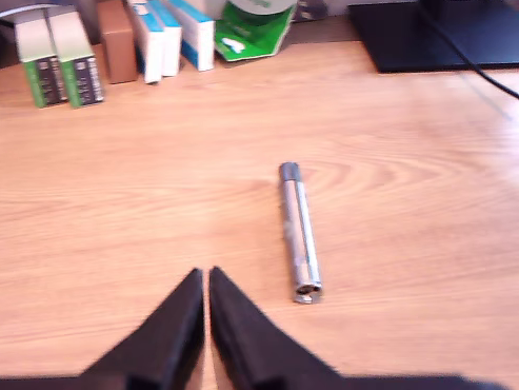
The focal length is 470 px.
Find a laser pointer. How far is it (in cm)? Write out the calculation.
Location: (301, 232)
Edges: (285, 234), (313, 230)
Size in the image = sqrt((313 - 285)**2 + (234 - 230)**2) = 28 px
Physical size ~ 1.7 cm
Distance from the camera = focal length * physical size / size in the image = 470 * 1.7 / 28 = 28.5 cm
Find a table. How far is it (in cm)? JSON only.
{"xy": [56, 214], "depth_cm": 33.9}
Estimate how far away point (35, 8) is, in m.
0.55
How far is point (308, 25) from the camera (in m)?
0.59
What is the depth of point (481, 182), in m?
0.34
